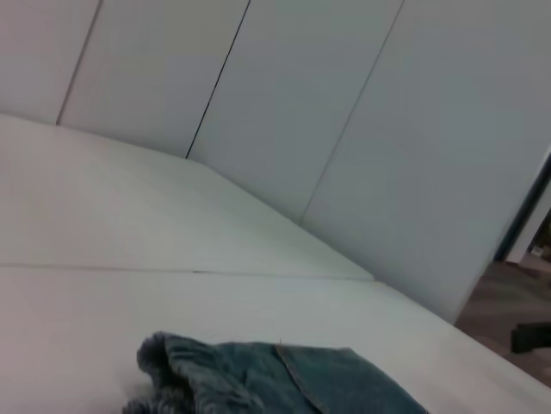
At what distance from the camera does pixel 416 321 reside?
2.691 feet

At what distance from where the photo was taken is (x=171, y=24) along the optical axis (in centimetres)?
112.6

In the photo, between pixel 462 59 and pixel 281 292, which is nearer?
pixel 281 292

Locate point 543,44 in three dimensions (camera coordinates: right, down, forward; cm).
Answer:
(44.5, -26.9, 86.0)

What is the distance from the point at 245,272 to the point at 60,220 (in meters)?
0.237

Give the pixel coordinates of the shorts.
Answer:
(275, 380)

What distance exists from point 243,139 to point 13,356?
960 millimetres

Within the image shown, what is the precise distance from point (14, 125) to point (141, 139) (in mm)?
337

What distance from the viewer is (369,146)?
1.045 metres

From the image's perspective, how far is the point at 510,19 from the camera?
89.7 centimetres

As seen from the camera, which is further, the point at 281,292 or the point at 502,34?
the point at 502,34

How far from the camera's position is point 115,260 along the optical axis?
0.559 metres

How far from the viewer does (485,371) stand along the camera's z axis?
0.730 m

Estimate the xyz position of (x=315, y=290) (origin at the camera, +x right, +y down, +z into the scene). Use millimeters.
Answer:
(65, 115, 750)

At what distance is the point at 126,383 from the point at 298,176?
822 millimetres

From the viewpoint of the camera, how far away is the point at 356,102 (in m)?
1.073

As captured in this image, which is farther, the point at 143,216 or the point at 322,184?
the point at 322,184

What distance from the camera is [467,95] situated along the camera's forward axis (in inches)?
36.66
